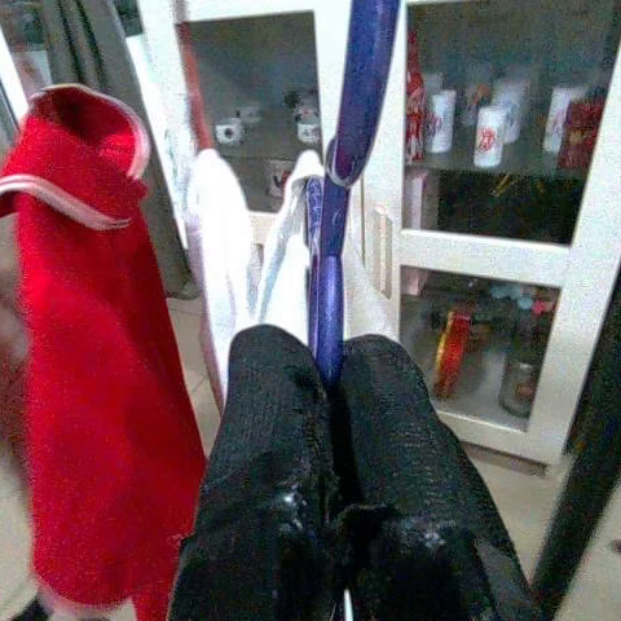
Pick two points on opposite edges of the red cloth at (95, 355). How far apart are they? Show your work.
True size ≈ 33.7 cm
Edge pixels: (56, 88), (131, 595)
Size in the image = sqrt((131 - 56)^2 + (595 - 88)^2) = 513 px
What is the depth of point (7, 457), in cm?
42.2
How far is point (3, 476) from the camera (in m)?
0.418
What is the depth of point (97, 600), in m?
0.286
